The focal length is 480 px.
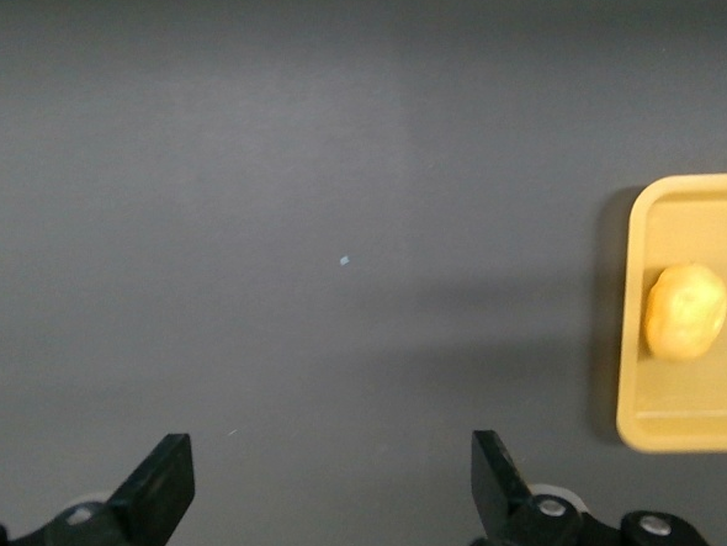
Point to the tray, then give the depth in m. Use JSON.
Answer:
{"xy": [636, 351], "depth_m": 0.437}

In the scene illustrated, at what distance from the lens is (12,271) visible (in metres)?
0.471

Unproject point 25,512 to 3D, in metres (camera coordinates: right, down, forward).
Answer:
(-0.368, 0.260, 0.511)

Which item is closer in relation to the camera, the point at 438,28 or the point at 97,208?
the point at 438,28

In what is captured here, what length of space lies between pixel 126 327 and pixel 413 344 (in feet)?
0.942

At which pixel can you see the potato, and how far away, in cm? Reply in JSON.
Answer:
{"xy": [686, 313], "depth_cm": 39.9}

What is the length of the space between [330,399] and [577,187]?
1.021 feet

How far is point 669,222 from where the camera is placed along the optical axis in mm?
438

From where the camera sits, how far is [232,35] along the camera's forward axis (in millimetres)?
431

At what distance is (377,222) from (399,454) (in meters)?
0.237

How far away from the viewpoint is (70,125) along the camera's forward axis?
44.7cm

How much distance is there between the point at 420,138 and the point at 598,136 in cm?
16.0

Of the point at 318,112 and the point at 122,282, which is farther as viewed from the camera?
the point at 122,282

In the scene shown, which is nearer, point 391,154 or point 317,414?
point 391,154

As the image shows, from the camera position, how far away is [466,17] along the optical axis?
1.383 feet

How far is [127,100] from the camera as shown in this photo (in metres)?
0.442

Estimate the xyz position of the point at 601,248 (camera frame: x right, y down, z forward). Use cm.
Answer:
(22.4, -2.3, 44.7)

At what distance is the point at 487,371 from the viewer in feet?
1.539

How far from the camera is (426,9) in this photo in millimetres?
422
